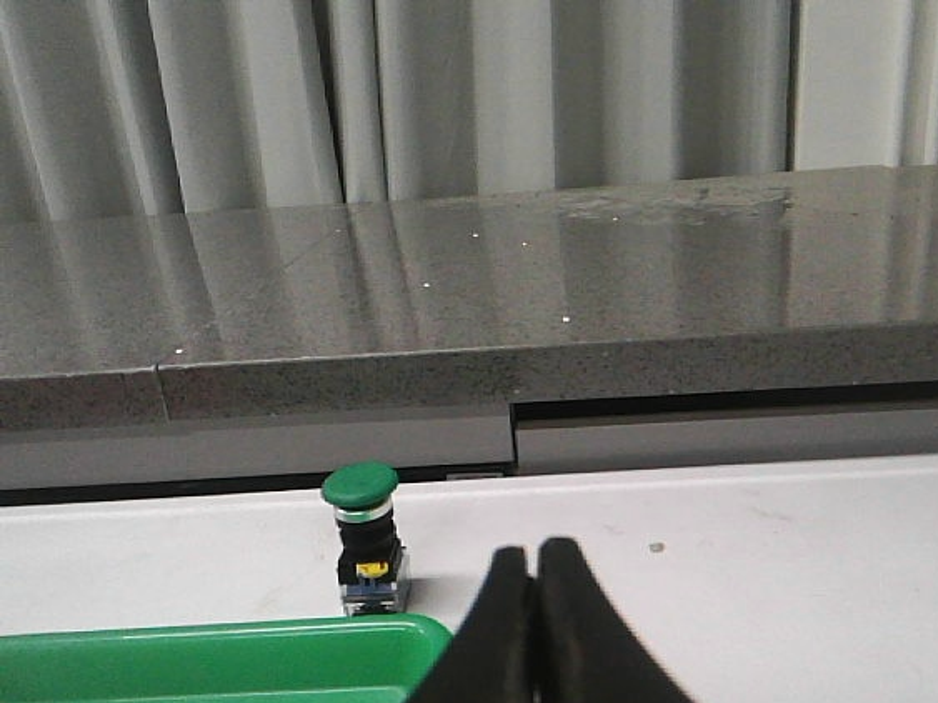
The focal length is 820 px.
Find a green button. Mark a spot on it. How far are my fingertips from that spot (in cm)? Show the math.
Where the fingertips would meet: pixel (548, 605), depth ≈ 11.7 cm
Green button: pixel (364, 483), depth ≈ 41.4 cm
Ahead = object depth - fingertip depth = 41.4 - 11.7 = 29.7 cm
Right of the fingertips ≈ -8.6 cm
Down from the fingertips ≈ 2.0 cm
Distance = √(ahead² + right² + down²) = √(29.7² + (-8.6)² + 2.0²) = 31.0 cm
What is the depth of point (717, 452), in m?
0.560
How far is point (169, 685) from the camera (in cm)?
38.8
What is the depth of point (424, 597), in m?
0.449
